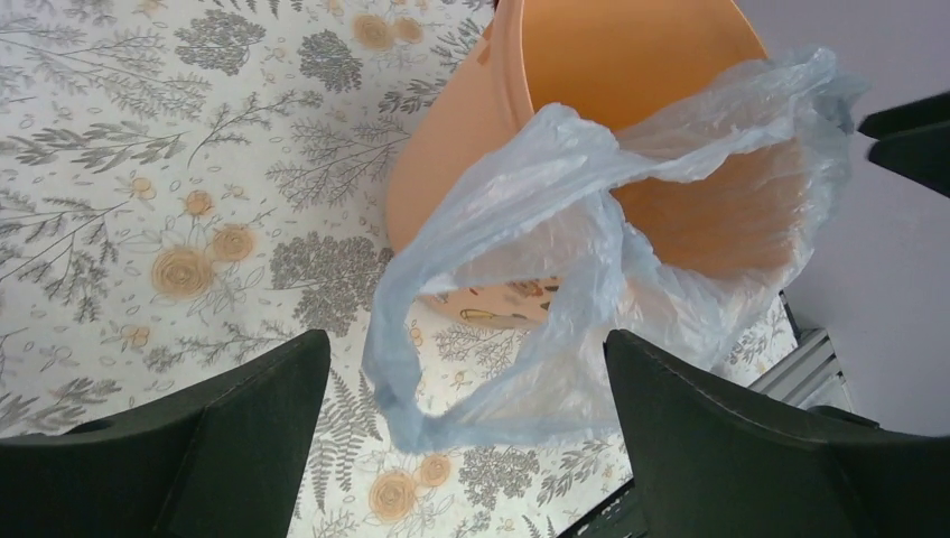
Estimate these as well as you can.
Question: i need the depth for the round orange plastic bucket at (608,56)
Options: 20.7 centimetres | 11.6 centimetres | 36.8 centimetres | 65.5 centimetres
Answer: 36.8 centimetres

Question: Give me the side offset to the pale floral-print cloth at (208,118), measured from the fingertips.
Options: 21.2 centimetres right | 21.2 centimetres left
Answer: 21.2 centimetres left

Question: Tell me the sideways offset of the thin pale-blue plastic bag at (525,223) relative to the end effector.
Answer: 2.0 centimetres right

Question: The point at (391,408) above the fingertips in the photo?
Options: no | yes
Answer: no

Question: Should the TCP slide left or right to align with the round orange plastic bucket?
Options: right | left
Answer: right

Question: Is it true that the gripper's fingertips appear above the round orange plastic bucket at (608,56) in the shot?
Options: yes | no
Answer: no

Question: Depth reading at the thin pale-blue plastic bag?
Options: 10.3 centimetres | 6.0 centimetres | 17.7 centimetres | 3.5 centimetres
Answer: 17.7 centimetres

